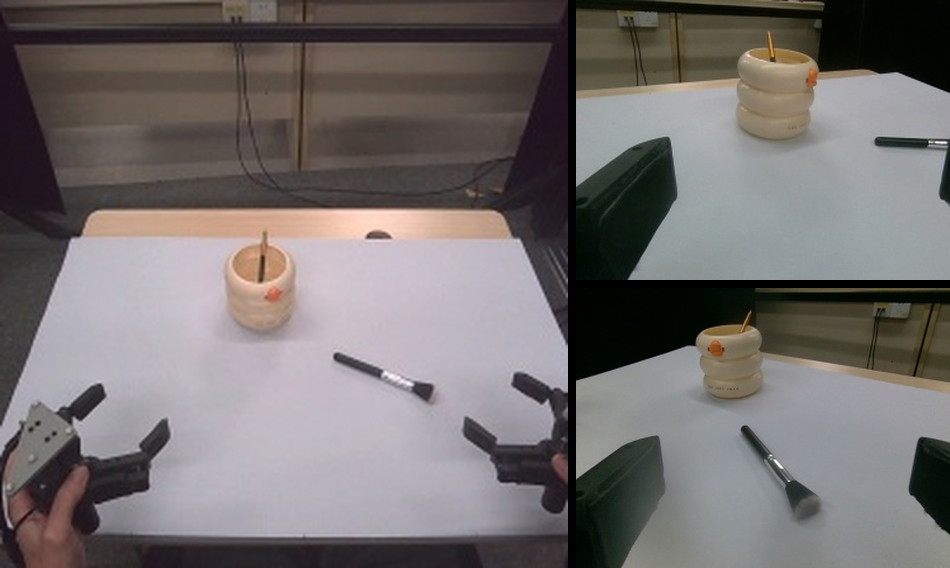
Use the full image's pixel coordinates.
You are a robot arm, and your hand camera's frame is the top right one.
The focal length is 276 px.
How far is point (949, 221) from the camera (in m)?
0.259
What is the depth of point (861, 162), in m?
0.331
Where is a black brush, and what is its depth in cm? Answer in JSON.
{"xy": [911, 142], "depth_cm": 37.2}
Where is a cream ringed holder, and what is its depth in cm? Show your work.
Location: (775, 94)
Edges: (737, 92), (813, 96)
Size in pixels = √((813 - 737)² + (96 - 92)²) = 76 px
True size ≈ 9.5 cm
Distance = focal length × true size / size in pixels = 276 × 9.5 / 76 = 34.5 cm
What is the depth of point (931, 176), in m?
0.320
